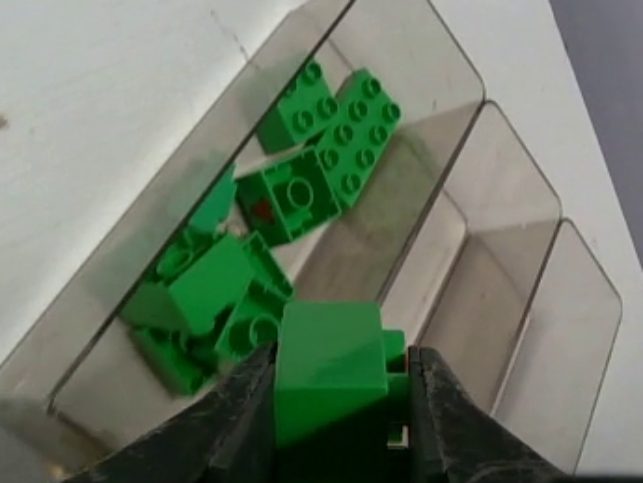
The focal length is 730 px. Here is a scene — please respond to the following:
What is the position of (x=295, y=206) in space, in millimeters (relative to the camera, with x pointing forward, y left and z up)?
(298, 10, 14)

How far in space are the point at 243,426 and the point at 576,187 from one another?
1.471 feet

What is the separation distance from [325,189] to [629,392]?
0.331m

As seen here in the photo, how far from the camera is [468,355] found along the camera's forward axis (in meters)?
0.343

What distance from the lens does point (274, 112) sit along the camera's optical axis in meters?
0.305

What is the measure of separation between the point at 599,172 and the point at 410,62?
0.245m

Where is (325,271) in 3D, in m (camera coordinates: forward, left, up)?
(0.317, -0.002, -0.013)

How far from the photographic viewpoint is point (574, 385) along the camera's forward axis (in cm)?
38.4

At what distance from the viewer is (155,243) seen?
0.740ft

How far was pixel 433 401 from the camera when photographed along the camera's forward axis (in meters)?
0.106

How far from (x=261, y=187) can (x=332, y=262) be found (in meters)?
0.049

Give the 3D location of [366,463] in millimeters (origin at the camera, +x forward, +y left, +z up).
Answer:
(125, -8, -38)

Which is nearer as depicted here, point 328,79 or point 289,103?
point 289,103

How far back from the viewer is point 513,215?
387mm

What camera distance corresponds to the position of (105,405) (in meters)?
0.260

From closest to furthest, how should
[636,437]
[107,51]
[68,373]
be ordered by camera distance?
[68,373] → [107,51] → [636,437]

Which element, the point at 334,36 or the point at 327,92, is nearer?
the point at 327,92

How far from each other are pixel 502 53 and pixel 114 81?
26.8 cm

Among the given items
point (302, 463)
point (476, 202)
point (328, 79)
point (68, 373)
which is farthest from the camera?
point (476, 202)

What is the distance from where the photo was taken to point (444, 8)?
1.395ft

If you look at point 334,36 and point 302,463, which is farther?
point 334,36

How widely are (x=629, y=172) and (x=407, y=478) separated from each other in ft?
1.716

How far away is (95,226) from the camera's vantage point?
26.8cm
